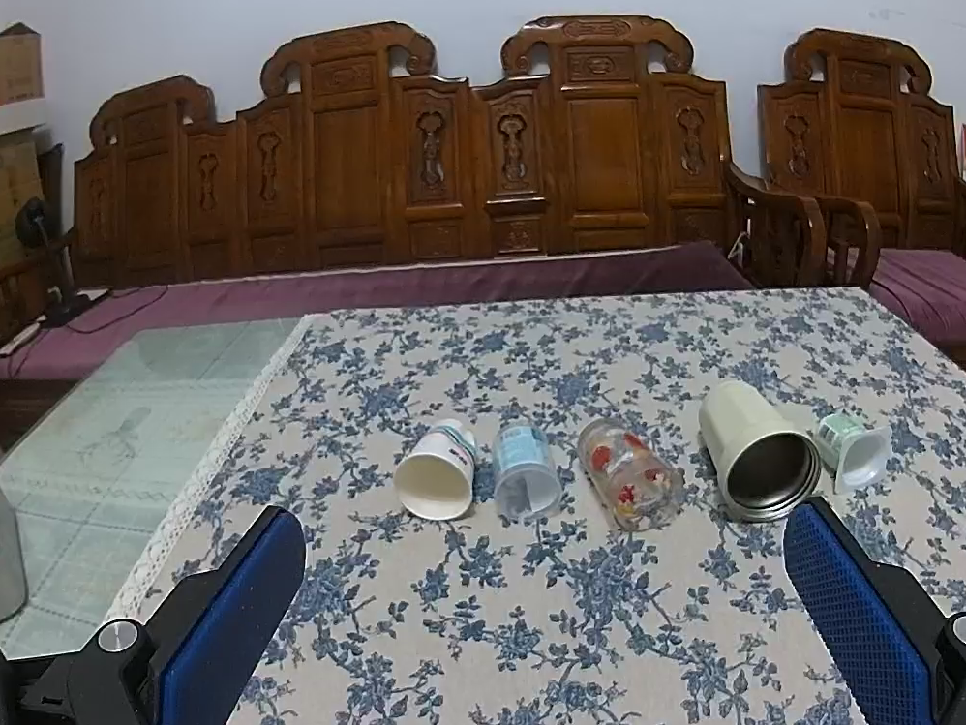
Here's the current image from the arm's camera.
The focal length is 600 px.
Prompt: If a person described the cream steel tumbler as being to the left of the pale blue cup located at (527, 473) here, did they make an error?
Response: Yes.

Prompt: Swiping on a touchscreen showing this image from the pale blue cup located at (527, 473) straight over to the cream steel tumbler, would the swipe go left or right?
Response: Right.

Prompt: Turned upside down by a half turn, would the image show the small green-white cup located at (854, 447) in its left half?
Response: Yes.

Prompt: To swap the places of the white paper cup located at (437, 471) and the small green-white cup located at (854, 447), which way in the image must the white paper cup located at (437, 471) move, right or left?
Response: Right.

